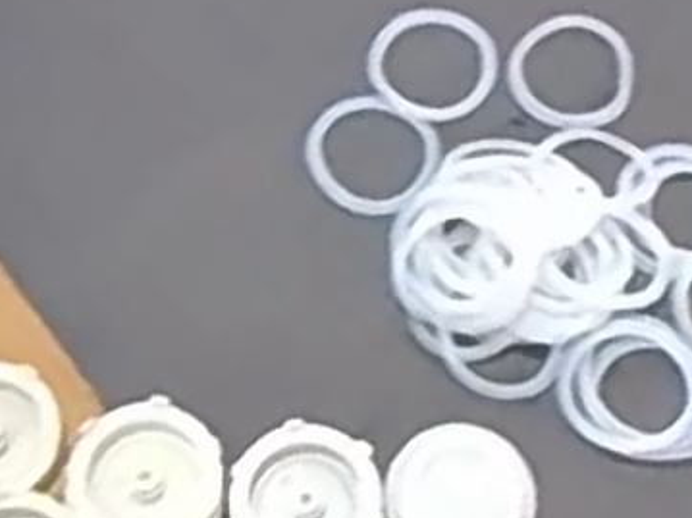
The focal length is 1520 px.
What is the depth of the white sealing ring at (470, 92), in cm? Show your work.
Edge pixels: (365, 67), (499, 67)
Real span: about 6.1 cm
Span in the image = 499 - 365 = 134 px
Distance from the camera = focal length * real span / span in the image = 1520 * 6.1 / 134 = 69.2 cm
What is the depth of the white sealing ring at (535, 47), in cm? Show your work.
Edge pixels: (503, 74), (635, 74)
Real span: about 6.0 cm
Span in the image = 635 - 503 = 132 px
Distance from the camera = focal length * real span / span in the image = 1520 * 6.0 / 132 = 69.1 cm
